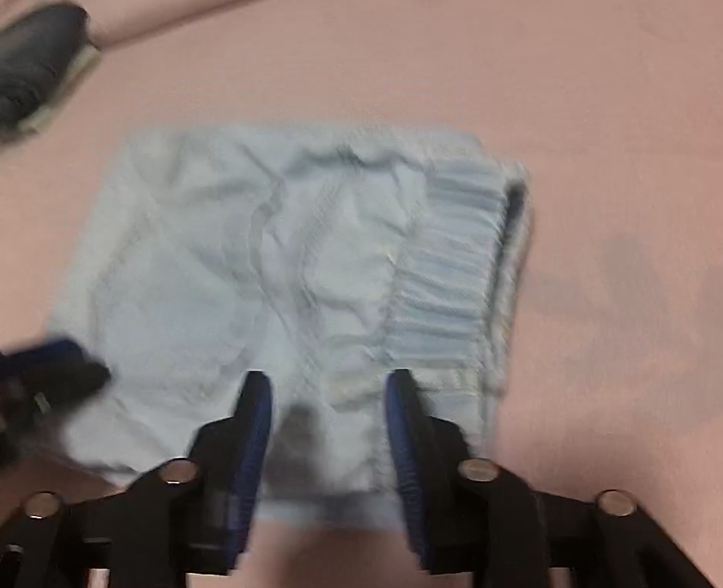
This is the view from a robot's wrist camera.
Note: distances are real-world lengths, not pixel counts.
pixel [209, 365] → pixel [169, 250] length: 6.6cm
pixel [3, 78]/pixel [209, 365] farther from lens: pixel [3, 78]
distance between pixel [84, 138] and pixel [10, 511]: 34.9cm
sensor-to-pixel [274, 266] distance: 18.3cm
